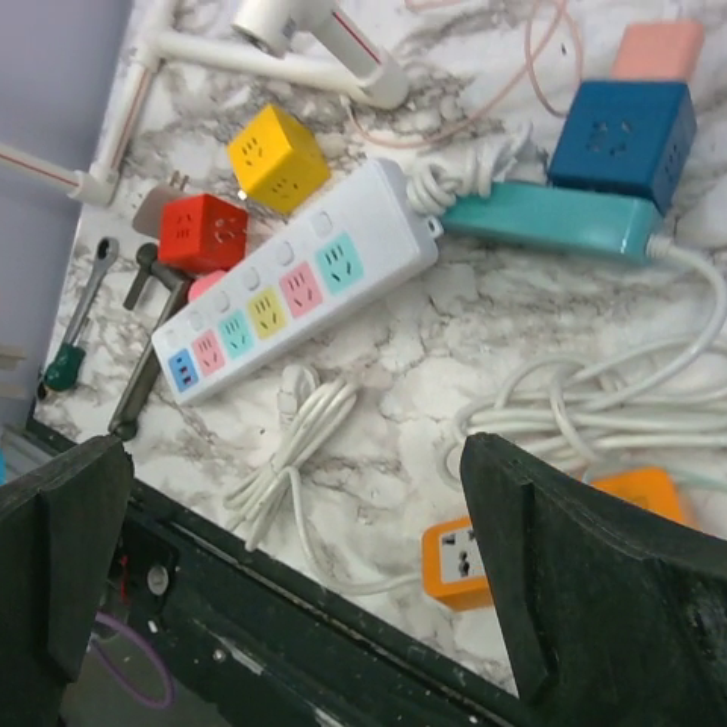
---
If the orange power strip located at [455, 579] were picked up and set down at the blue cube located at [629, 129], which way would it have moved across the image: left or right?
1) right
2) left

1

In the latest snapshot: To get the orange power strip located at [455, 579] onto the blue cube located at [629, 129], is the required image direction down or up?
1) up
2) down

1

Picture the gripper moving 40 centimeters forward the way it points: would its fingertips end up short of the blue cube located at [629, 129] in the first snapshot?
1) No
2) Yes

1

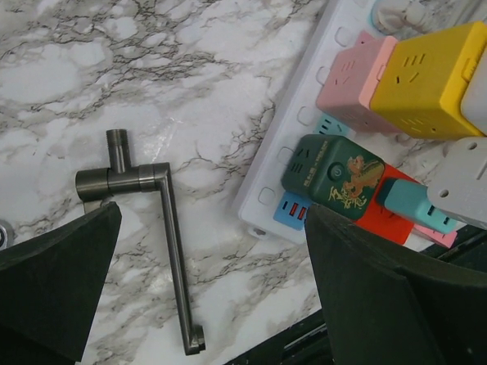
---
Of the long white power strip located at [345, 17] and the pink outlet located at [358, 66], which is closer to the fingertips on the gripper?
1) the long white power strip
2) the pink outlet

2

